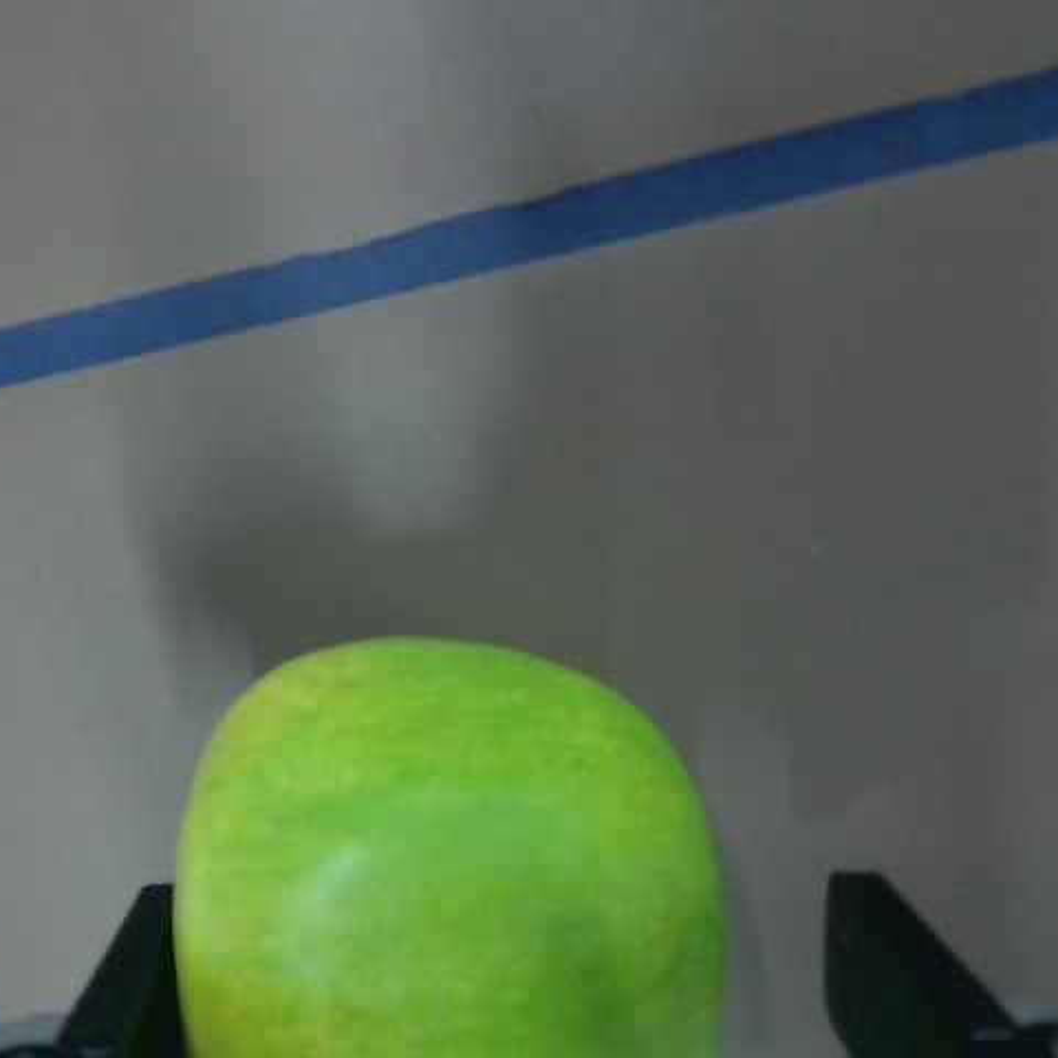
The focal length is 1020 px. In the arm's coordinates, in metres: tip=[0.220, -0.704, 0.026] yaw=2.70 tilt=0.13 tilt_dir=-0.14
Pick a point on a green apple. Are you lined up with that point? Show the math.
Green apple: at (446, 847)
Spot straight below the gripper: (508, 899)
Error right in the image ≈ -0.007 m
Error up in the image ≈ 0.018 m
Image right, in the arm's axes = (cos(yaw), sin(yaw)) = (cos(2.70), sin(2.70)) = (-0.904, 0.427)
Image up, in the arm's axes = (-sin(yaw), cos(yaw)) = (-0.427, -0.904)
Move = error right × image right + error up × image up = -0.007 × (-0.904, 0.427) + 0.018 × (-0.427, -0.904) = (-0.001, -0.019) m
Target = tip + move = (0.220, -0.704) + (-0.001, -0.019) = (0.219, -0.723) m
Distance to move = √((-0.001)² + (-0.019)²) = 0.019 m
Lined up (within 0.02 m)? 0.019 < 0.02, so yes
